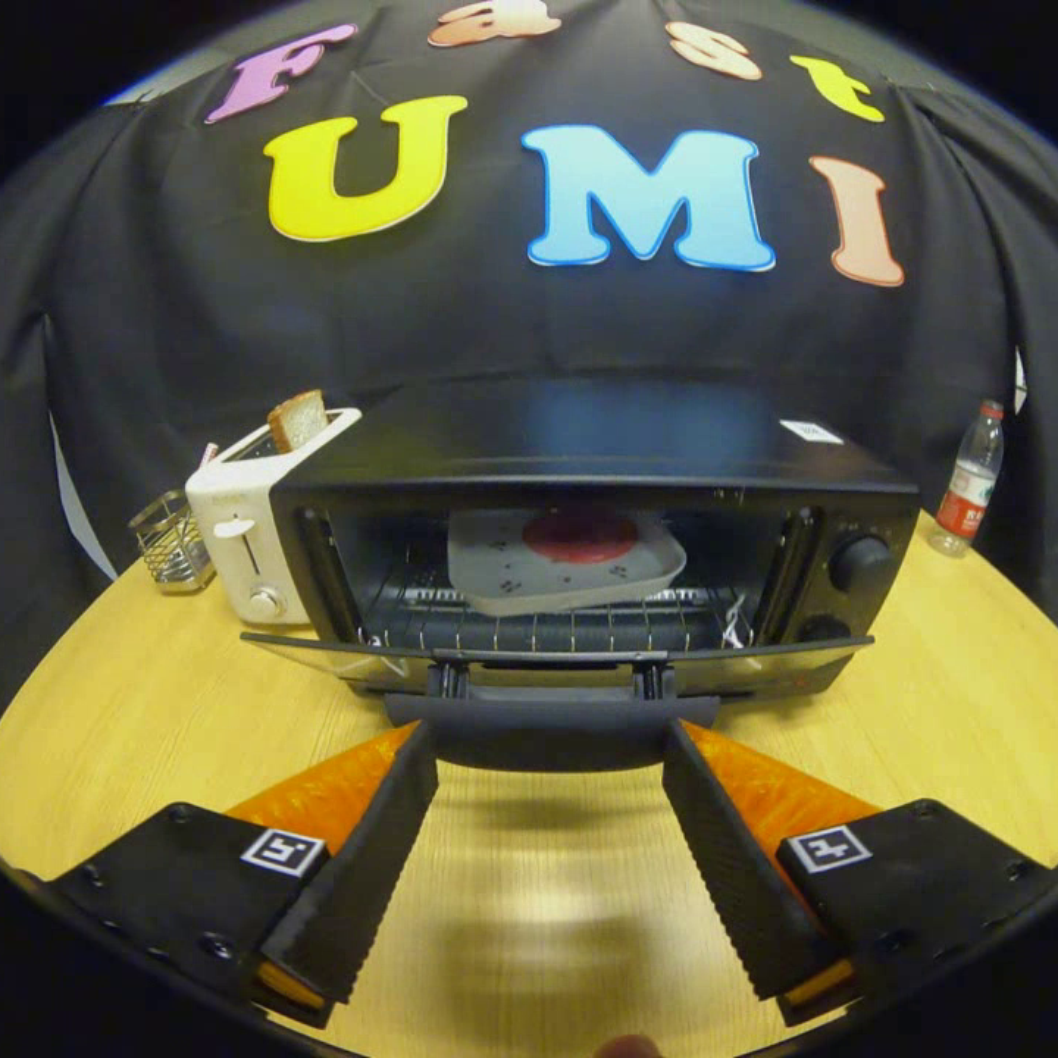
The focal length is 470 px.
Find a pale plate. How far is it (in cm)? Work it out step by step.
Location: (501, 581)
Edge pixels: (448, 563), (685, 563)
Apparent span = 685 - 448 = 237 px
True span ≈ 15.8 cm
Depth = focal length * true span / apparent span = 470 * 15.8 / 237 = 31.3 cm
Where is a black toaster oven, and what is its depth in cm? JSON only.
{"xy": [604, 485], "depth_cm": 18.7}
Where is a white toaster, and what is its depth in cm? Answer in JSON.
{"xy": [252, 515], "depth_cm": 27.0}
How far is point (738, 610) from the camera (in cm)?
27.0
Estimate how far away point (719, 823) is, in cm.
8.2
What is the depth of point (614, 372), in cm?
61.4
